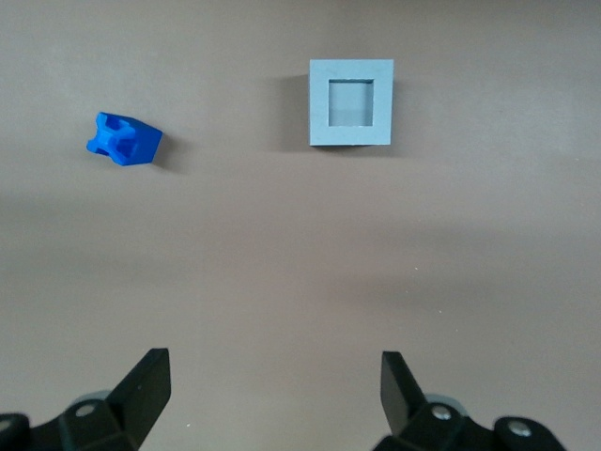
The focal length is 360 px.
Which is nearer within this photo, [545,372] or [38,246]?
[38,246]

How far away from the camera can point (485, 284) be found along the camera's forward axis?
20.84 inches

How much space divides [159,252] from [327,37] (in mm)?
362

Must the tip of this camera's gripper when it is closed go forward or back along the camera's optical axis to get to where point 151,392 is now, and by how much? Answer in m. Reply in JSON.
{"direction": "back", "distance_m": 0.032}

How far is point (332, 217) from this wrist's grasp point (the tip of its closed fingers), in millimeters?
356

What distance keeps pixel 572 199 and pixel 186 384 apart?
626 millimetres

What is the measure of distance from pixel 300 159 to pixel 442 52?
0.227 metres

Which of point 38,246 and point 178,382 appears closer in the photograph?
point 38,246

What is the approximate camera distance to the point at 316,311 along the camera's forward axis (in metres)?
0.529

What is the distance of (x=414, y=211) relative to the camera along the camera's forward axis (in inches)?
19.82

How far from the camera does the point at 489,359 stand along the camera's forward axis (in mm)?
556

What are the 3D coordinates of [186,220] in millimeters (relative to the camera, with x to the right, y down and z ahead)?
(-162, -8, 495)

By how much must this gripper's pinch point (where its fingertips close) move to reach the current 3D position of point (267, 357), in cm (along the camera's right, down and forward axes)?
(-4.7, 14.4, 38.8)

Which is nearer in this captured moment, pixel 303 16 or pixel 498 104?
pixel 303 16

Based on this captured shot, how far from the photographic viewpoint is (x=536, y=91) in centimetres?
47.5

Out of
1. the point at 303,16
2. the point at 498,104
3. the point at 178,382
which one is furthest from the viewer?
the point at 178,382

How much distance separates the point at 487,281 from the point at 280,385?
348mm

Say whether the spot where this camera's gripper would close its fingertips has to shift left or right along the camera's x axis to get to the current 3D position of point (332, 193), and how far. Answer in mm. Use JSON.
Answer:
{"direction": "right", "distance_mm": 48}

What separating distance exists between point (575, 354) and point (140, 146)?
0.695 m

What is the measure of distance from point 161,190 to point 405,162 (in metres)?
0.331

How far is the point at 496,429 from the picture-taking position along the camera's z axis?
94 mm

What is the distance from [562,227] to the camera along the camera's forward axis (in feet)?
1.689

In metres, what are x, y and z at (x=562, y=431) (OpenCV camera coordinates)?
(0.421, 0.337, 0.587)

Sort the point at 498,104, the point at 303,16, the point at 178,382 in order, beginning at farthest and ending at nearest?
the point at 178,382 → the point at 498,104 → the point at 303,16

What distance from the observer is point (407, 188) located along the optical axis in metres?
0.496

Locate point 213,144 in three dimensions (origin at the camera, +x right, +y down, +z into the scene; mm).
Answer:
(-120, -108, 475)

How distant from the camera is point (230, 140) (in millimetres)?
475
